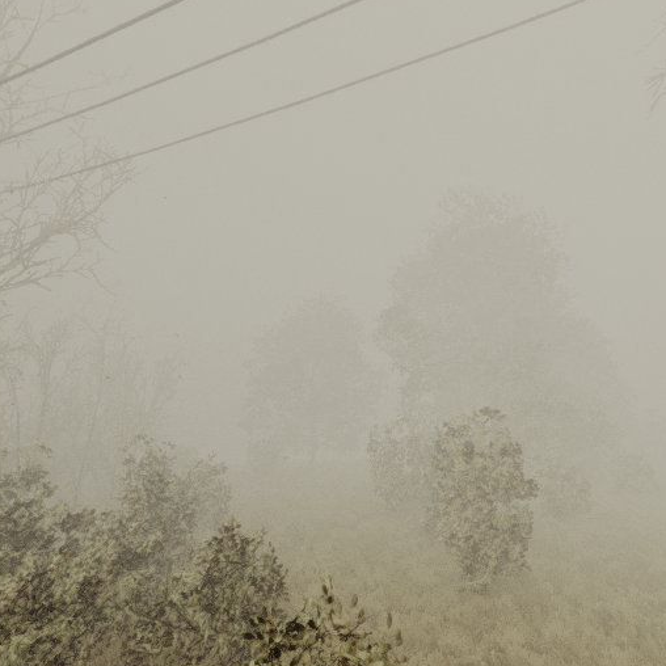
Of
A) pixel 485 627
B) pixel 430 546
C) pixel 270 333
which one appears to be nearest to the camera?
pixel 485 627

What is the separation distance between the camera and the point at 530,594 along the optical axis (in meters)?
9.26

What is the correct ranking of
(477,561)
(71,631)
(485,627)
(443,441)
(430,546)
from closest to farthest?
1. (71,631)
2. (485,627)
3. (477,561)
4. (443,441)
5. (430,546)

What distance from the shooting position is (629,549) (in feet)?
40.2

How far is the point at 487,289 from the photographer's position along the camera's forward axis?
77.6 ft

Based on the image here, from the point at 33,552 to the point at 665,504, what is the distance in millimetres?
22905

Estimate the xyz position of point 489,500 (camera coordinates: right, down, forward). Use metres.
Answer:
(3.96, 4.13, 10.54)

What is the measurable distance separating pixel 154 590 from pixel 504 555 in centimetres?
851

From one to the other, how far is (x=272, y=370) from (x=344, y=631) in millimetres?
30372

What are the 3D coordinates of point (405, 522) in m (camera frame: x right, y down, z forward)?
(3.08, 7.67, 17.64)

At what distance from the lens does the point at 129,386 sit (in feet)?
83.0

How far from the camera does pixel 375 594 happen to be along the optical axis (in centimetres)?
1009

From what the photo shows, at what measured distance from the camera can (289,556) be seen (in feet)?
45.0

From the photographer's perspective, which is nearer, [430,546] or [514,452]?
[514,452]

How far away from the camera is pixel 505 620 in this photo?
353 inches

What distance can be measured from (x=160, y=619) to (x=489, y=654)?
5806mm

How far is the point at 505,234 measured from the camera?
81.1 feet

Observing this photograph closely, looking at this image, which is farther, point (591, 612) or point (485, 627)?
point (591, 612)

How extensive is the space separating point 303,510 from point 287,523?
1440mm

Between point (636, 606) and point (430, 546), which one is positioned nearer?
point (636, 606)
